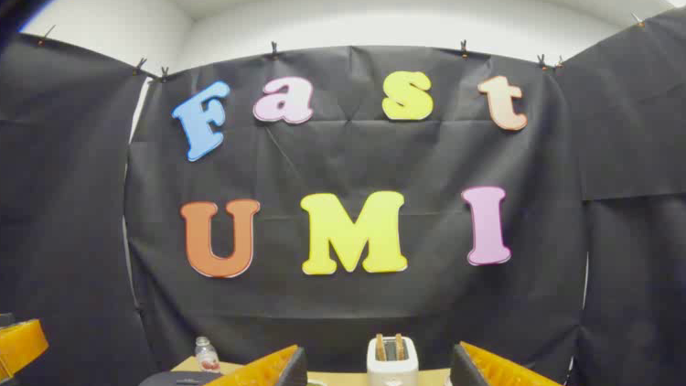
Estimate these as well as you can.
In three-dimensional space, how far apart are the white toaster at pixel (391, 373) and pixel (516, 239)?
About 72.7 centimetres.
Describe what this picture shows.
A gripper with orange fingers faces a table holding a toaster and a small bottle, in front of a black cloth with colourful letters spelling "Fast UMI".
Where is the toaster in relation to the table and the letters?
The toaster is on the table, below the letters on the black cloth.
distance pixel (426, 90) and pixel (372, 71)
About 24.1 centimetres.
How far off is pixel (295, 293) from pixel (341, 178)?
About 48.9 centimetres.
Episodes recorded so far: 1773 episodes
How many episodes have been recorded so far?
1773 episodes
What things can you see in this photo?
There are colourful letters, a black cloth backdrop held by clips, a white toaster with bread in it, a small clear bottle, a table and orange gripper fingers.
